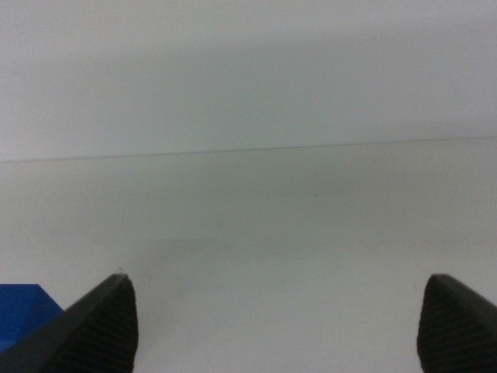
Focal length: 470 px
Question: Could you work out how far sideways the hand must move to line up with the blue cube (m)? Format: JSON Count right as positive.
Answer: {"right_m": -0.20}

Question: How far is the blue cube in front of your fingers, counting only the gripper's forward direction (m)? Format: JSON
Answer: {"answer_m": 0.21}

